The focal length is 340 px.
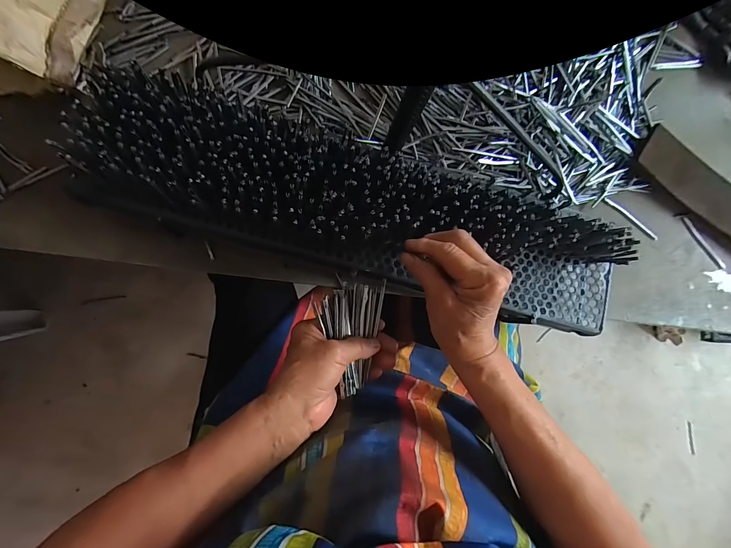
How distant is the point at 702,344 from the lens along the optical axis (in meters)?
1.097

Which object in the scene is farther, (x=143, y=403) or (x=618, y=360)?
(x=618, y=360)

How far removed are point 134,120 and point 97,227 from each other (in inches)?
6.72

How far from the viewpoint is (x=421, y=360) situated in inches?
16.97

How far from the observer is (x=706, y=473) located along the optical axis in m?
1.066

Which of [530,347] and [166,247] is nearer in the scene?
[166,247]

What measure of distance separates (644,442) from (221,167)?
4.604ft

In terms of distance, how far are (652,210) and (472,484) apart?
0.517m

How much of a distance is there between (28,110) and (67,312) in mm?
604

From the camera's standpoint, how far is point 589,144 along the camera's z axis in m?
0.496

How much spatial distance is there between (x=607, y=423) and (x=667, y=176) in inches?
34.68

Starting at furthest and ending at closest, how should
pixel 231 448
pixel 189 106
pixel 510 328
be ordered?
pixel 510 328
pixel 189 106
pixel 231 448

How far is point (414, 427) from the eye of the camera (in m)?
0.315

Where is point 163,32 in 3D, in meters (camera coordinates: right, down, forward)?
(-0.266, -0.318, 0.449)

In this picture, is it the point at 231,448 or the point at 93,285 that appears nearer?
the point at 231,448

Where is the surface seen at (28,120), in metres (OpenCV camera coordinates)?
(-0.412, -0.188, 0.416)

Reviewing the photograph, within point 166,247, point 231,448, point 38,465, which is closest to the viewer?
point 231,448

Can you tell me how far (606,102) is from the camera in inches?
20.13

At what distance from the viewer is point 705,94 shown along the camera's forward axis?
0.557 metres

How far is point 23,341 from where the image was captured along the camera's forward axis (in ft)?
2.667

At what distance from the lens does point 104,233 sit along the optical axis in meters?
0.415

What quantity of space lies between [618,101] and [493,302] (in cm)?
46.8

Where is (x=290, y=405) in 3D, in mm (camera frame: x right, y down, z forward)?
(-61, 108, 279)
